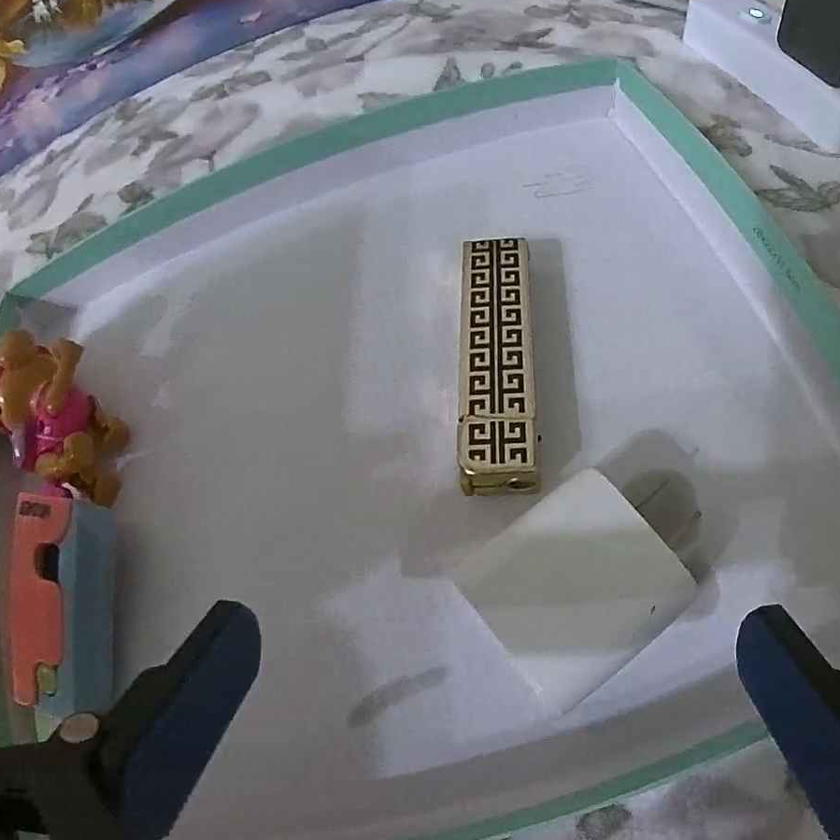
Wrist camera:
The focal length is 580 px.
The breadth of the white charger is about 4.2 cm.
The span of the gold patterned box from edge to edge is 2.0 cm.
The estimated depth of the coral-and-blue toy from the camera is 12.9 cm.
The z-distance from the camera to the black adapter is 16.0 cm.
